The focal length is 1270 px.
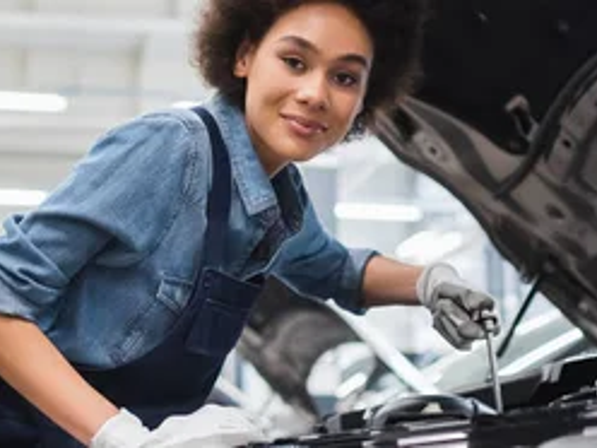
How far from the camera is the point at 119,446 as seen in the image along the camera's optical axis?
1.26 metres

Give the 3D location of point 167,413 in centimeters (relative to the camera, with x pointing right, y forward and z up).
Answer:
(-16, 160, -24)

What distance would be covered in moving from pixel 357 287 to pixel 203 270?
48 cm

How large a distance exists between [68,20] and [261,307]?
21.5 ft

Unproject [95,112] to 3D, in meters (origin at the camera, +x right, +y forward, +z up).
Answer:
(-1.82, 11.47, 1.01)

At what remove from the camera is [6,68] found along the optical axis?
10.7 metres

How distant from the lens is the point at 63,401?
1311mm

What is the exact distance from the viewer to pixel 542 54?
220cm

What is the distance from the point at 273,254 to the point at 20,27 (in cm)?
840

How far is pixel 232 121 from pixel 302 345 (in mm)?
2194

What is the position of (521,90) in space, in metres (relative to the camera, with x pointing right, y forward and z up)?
(0.41, 2.32, 0.25)

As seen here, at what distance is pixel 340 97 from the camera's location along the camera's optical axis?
1.59 m

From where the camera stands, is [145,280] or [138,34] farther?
[138,34]

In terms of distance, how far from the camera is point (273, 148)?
1.57 meters

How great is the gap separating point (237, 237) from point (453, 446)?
466mm

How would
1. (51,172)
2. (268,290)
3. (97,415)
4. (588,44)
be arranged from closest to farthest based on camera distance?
1. (97,415)
2. (588,44)
3. (268,290)
4. (51,172)

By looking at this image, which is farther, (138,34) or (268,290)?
(138,34)

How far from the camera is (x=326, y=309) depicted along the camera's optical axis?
129 inches

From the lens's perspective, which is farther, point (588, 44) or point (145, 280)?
point (588, 44)

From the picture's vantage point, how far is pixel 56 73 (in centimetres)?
1083

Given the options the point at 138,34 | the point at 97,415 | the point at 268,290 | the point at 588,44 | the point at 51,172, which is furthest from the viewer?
the point at 51,172

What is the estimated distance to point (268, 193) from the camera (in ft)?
5.00

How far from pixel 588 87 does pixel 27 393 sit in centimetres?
129
